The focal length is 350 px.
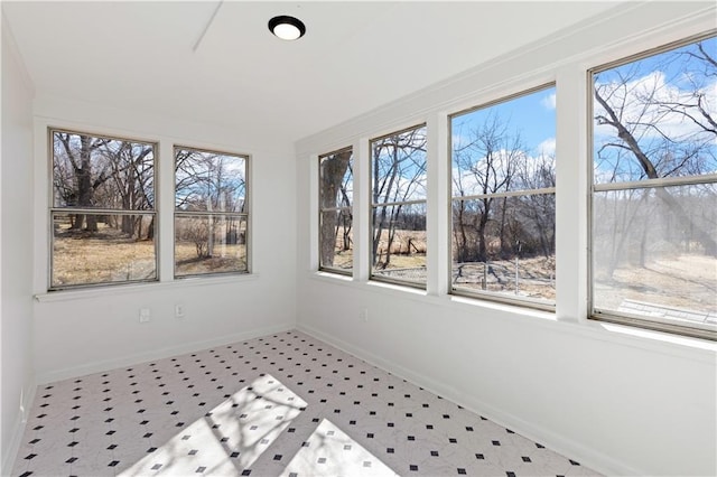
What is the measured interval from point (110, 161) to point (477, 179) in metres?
3.65

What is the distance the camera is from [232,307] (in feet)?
14.3

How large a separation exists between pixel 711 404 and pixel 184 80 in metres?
3.99

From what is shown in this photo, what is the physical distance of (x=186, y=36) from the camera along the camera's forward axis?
2.25 meters

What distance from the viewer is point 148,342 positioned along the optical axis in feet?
12.4

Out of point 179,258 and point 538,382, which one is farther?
point 179,258

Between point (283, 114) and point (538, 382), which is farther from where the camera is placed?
point (283, 114)

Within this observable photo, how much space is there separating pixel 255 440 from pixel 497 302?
200 cm

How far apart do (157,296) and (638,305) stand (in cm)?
424

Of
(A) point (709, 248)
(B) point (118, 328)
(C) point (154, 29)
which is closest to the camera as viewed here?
(A) point (709, 248)

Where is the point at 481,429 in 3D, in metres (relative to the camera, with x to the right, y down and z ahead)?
(0.87, 1.35, 2.47)

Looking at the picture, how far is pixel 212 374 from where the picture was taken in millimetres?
3395

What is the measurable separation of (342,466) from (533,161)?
7.91 feet

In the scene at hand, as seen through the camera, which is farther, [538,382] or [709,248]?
[538,382]

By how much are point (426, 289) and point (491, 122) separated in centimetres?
152

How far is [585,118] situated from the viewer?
220cm

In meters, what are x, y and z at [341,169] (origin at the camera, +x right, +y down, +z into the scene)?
(-0.21, -0.85, 4.32)

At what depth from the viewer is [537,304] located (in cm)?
250

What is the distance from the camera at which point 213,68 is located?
2.68 metres

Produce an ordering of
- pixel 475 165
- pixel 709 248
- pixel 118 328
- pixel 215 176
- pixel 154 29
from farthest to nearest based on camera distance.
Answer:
pixel 215 176
pixel 118 328
pixel 475 165
pixel 154 29
pixel 709 248

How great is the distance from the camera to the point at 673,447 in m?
1.82

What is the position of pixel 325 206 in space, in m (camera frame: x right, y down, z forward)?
(-0.43, -0.42, 4.58)

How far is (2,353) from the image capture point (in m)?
2.00
